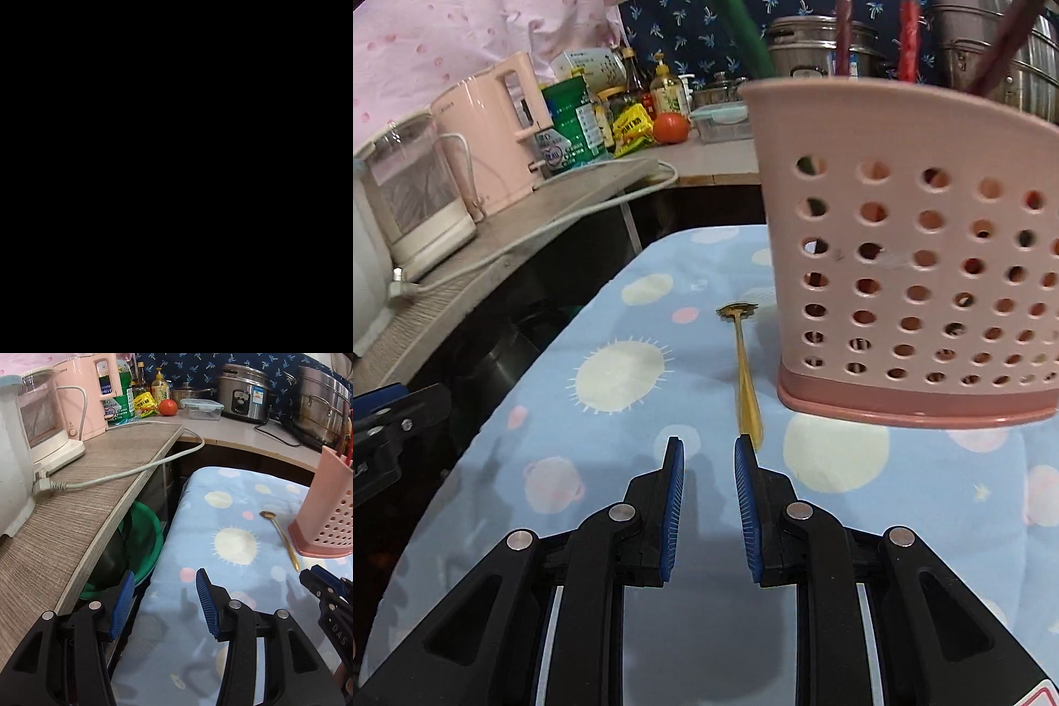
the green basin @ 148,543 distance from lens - 47.7 cm
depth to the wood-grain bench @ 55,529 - 14.3 cm
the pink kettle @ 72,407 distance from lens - 25.2 cm
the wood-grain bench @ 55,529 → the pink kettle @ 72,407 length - 32.5 cm
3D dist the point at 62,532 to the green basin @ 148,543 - 34.0 cm
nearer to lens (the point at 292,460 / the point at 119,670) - the point at 119,670
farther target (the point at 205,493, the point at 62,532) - the point at 205,493
